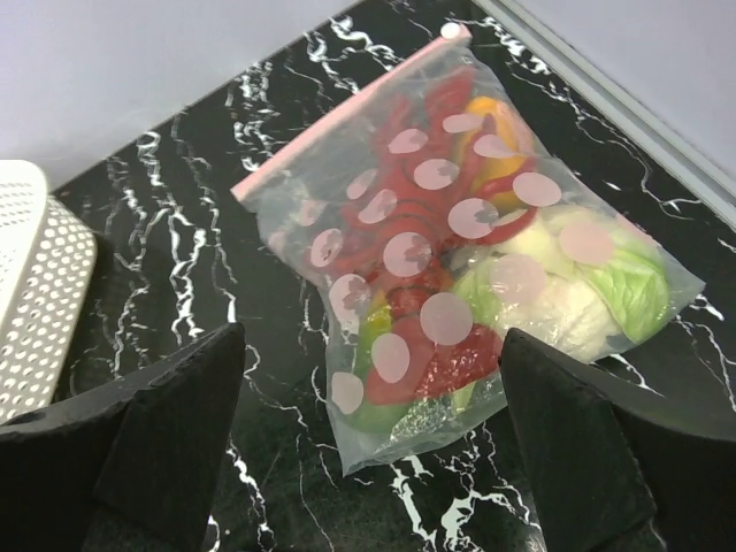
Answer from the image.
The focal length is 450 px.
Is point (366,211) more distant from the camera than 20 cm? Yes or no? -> yes
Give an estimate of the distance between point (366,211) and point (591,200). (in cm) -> 12.9 cm
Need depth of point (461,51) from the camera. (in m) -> 0.375 m
